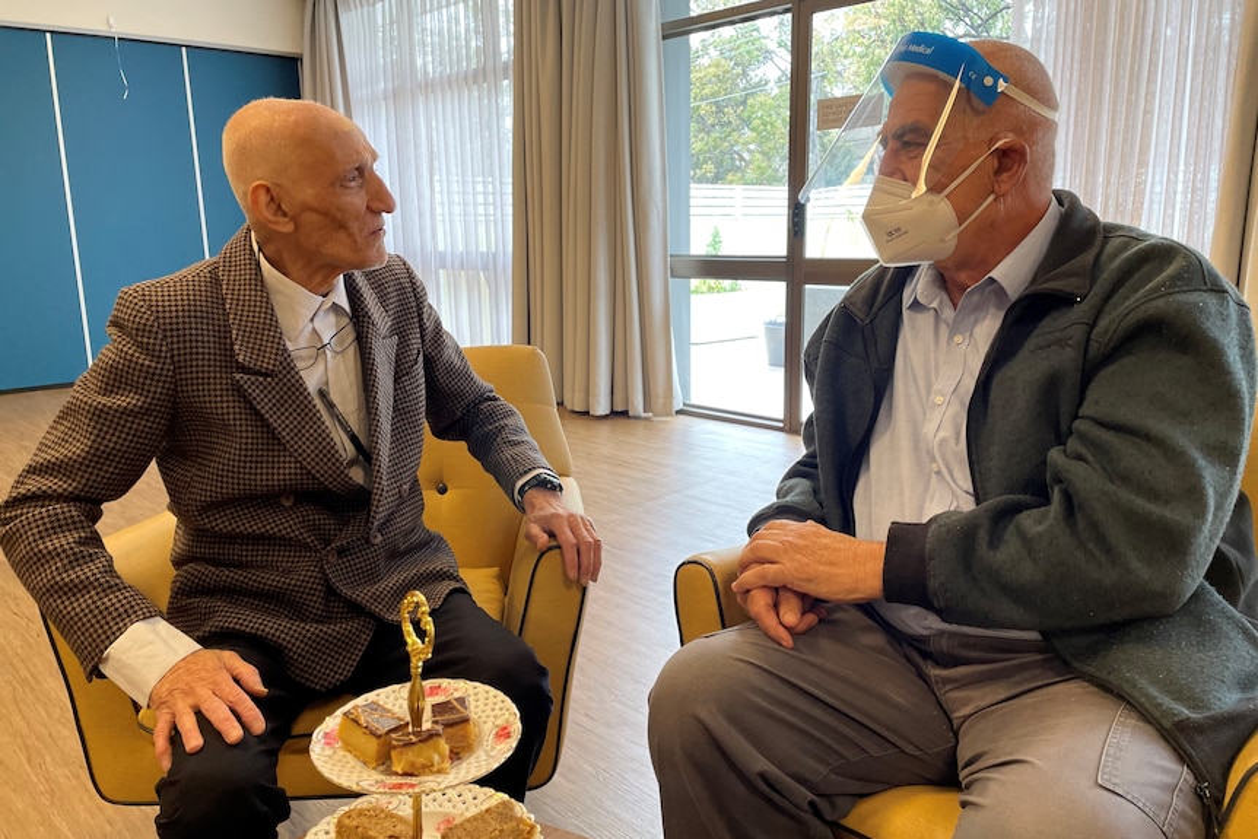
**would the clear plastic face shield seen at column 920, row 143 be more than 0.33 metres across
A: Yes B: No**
B

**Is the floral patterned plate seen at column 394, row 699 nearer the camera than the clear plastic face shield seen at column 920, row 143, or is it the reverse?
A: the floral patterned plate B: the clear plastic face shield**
A

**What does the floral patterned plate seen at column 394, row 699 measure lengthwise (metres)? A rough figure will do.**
0.2 metres

